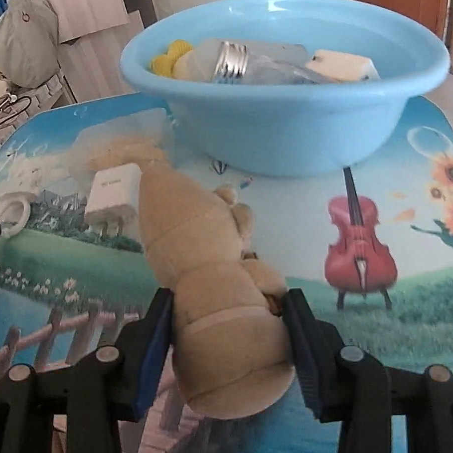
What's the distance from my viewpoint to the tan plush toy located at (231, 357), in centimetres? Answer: 8.9
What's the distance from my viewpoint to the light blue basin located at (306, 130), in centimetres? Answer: 15.6
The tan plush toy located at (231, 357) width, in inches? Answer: 1.5
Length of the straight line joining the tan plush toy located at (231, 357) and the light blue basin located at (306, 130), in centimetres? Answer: 12.0
